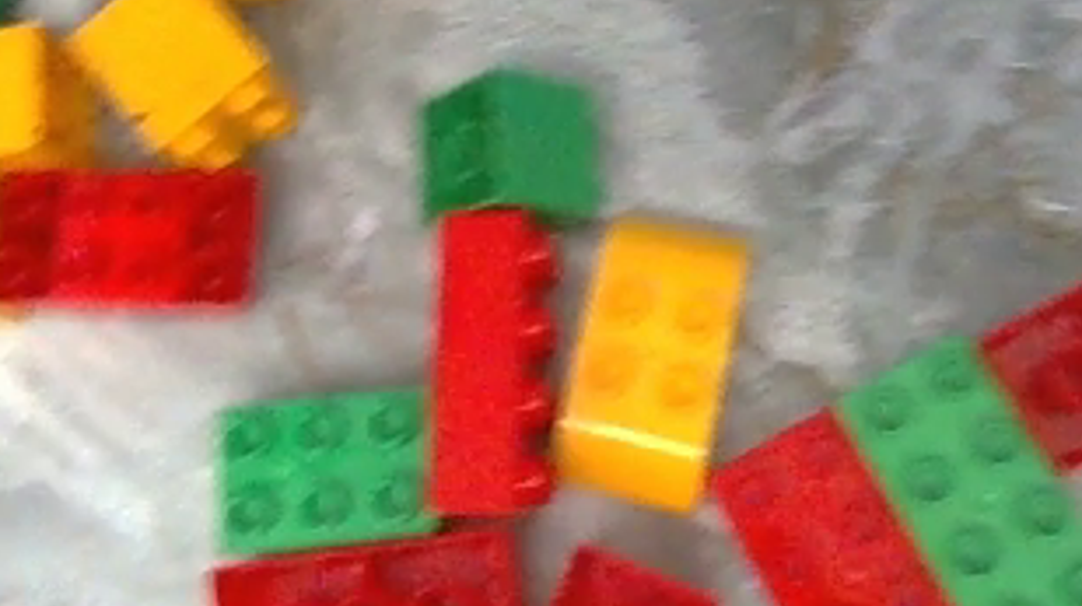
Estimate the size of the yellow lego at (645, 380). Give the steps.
True span: about 6.0 cm
Endpoints: (621, 496), (678, 229)
Span in pixels = sqrt((678 - 621)^2 + (496 - 229)^2) = 273 px
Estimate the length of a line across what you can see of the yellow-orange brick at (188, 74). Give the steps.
True span: about 3.4 cm
Endpoints: (134, 122), (245, 25)
Span in pixels = sqrt((245 - 134)^2 + (122 - 25)^2) = 147 px
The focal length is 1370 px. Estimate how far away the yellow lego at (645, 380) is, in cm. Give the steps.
Depth = focal length * true span / span in pixels = 1370 * 6.0 / 273 = 30.1 cm
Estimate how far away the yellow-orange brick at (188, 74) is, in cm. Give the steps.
Depth = focal length * true span / span in pixels = 1370 * 3.4 / 147 = 31.7 cm
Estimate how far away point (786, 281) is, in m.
0.316
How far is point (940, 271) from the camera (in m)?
0.313
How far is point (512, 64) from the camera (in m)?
0.342
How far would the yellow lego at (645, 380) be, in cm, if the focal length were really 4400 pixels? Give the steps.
Depth = focal length * true span / span in pixels = 4400 * 6.0 / 273 = 96.7 cm
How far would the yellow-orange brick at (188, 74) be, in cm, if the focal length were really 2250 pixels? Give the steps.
Depth = focal length * true span / span in pixels = 2250 * 3.4 / 147 = 52.0 cm
